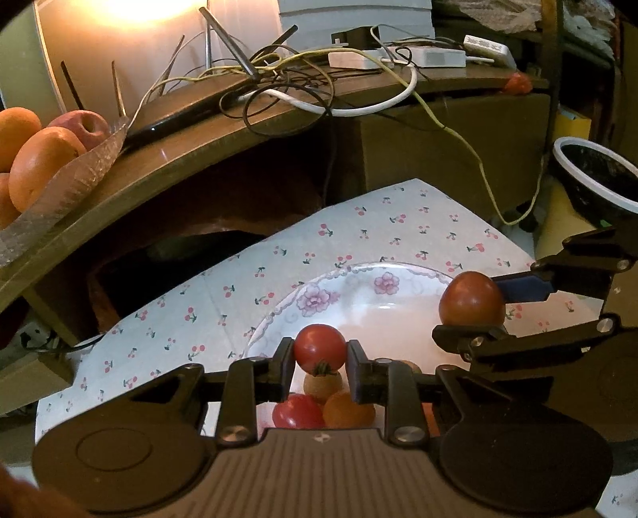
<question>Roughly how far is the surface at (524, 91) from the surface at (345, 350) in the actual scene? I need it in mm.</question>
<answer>475 millimeters.</answer>
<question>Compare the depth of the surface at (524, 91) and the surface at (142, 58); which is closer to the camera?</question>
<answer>The surface at (524, 91).</answer>
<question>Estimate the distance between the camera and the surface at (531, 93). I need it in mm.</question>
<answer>340 millimeters.</answer>
